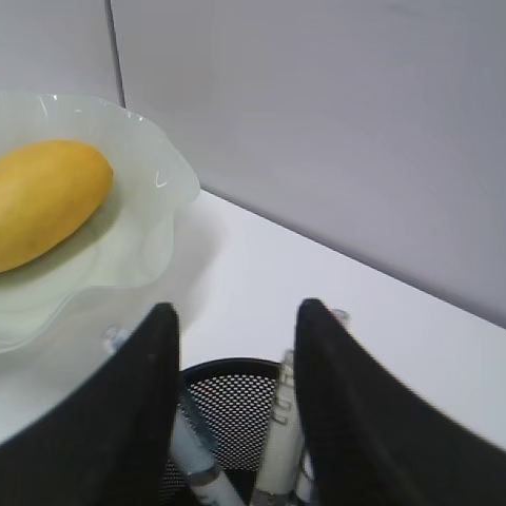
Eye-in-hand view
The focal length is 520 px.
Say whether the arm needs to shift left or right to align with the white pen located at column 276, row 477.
Right.
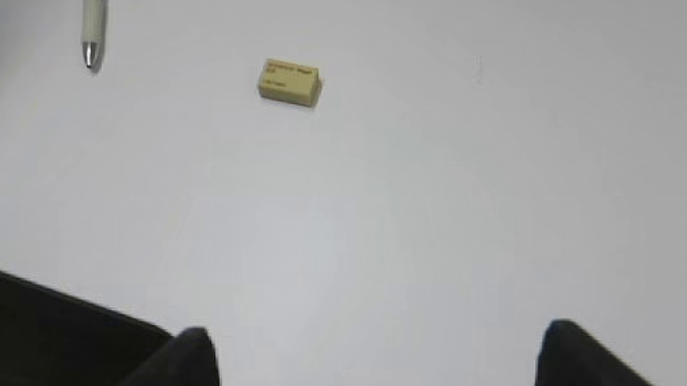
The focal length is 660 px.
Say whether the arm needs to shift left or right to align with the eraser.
Left.
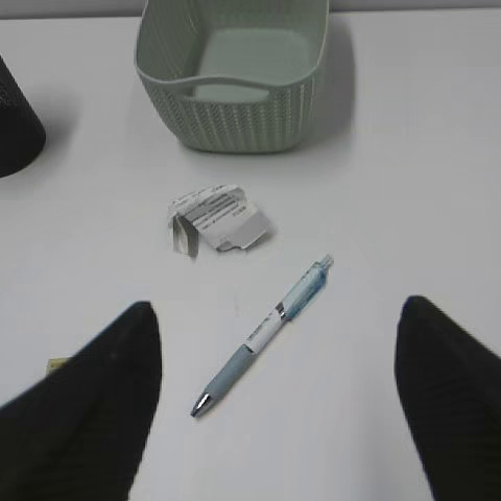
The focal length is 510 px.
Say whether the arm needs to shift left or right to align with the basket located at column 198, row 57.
Left.
